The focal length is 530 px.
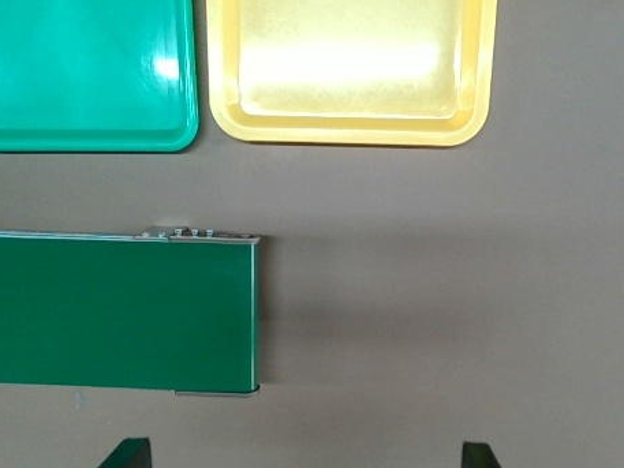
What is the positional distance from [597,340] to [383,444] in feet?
0.88

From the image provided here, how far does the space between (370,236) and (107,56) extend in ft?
1.04

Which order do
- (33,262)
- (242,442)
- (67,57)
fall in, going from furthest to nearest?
(242,442), (67,57), (33,262)

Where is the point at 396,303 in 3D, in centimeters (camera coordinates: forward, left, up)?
(56.2, -9.1, -7.5)

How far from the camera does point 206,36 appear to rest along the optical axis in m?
0.53

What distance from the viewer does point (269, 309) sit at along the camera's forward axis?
1.878ft

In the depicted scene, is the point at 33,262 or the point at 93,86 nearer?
the point at 33,262

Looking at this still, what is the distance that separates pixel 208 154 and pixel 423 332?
295 millimetres

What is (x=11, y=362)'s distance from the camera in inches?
20.66

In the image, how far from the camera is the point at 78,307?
51.3 centimetres

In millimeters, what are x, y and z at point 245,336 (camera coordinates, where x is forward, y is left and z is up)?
(512, 64, -99)

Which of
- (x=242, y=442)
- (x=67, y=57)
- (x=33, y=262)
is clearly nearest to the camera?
(x=33, y=262)

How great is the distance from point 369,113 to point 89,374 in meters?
0.38

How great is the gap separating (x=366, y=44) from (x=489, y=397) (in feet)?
1.31

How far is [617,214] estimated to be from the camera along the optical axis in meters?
0.53

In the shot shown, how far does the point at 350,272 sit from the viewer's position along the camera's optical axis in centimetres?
56.0

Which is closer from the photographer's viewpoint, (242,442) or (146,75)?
(146,75)

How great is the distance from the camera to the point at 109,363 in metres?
0.52

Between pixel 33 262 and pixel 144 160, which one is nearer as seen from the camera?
pixel 33 262

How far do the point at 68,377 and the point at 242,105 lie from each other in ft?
1.04

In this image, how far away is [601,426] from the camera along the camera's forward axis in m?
0.57

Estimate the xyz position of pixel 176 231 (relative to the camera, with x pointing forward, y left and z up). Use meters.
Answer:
(0.518, 0.129, 0.002)

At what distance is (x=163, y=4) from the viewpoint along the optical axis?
52.6 centimetres
